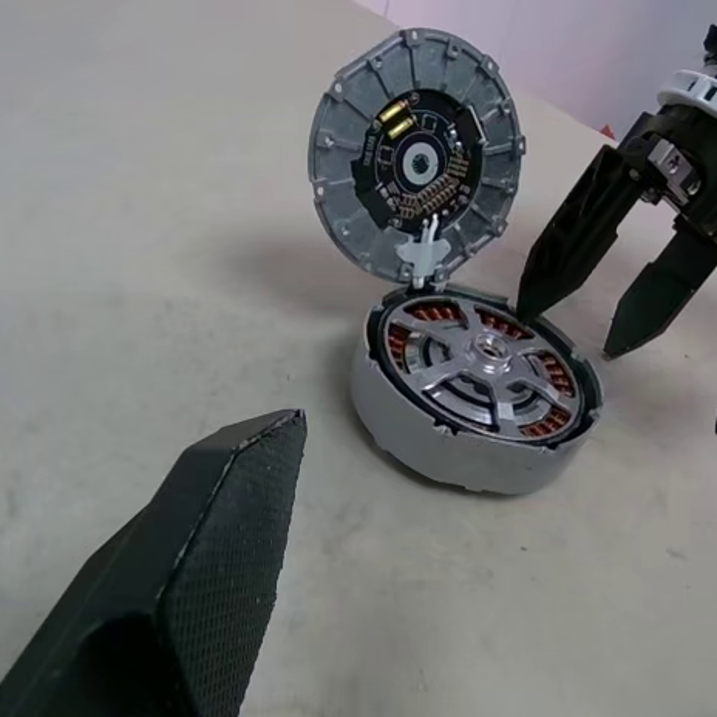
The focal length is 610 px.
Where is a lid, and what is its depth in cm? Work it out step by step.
Pixel: (417, 142)
Edge pixels: (378, 275), (451, 36)
Span in pixels = sqrt((451 - 378)^2 + (275 - 36)^2) = 250 px
Actual span ≈ 8.8 cm
Distance = focal length * actual span / span in pixels = 610 * 8.8 / 250 = 21.5 cm
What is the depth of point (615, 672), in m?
0.18
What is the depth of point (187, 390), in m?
0.21
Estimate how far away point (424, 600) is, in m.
0.18
